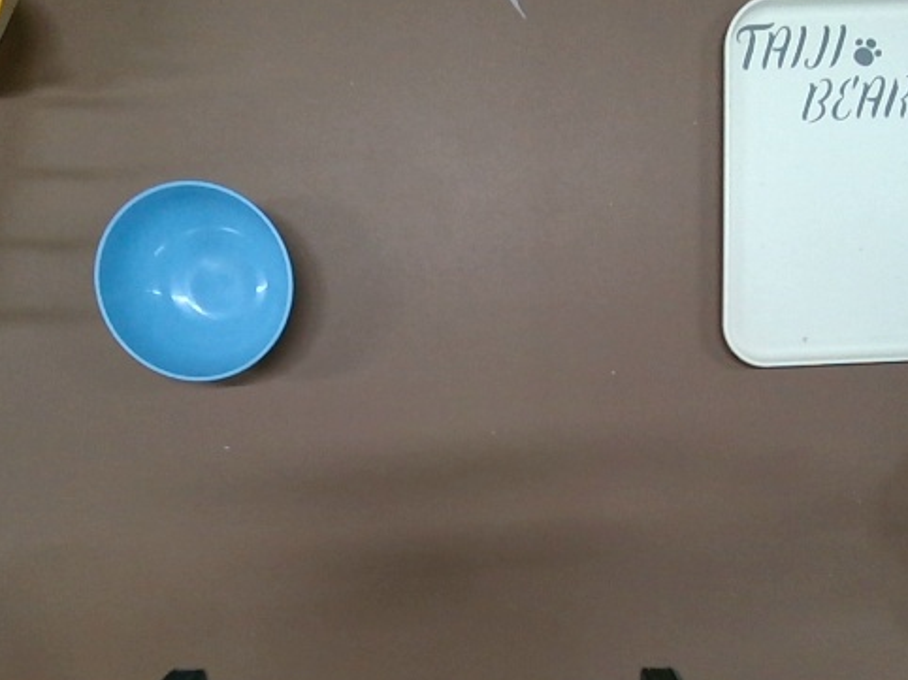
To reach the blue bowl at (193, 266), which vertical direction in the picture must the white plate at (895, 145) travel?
Down
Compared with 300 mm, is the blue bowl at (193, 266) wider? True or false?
False
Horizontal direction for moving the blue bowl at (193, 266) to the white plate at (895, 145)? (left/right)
Right
